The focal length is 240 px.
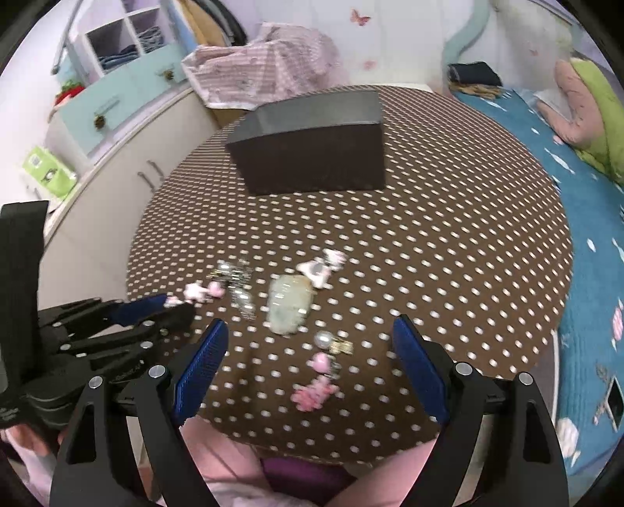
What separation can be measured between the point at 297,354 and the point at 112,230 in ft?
2.667

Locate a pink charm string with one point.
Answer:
(318, 380)

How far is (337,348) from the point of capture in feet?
0.450

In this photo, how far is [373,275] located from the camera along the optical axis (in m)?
0.161

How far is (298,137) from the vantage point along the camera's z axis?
0.576 ft

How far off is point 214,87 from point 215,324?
1.140m

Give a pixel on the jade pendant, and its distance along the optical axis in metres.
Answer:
[289,308], 0.154 metres

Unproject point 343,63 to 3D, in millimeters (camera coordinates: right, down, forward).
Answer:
(218, -1199, 1099)

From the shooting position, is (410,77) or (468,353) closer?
(468,353)

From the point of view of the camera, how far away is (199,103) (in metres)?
0.879

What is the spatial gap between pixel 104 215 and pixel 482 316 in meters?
0.917

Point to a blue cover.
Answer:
(585,195)

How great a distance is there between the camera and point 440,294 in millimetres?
140

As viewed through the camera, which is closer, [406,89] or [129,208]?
[406,89]

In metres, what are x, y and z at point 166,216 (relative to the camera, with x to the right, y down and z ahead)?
(-0.188, -0.058, 0.280)

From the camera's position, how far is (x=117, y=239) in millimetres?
630

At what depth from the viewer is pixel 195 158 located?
36.4 centimetres

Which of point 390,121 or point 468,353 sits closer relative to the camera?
point 468,353

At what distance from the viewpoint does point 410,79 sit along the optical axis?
3.786 ft

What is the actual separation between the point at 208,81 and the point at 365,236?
3.638 feet
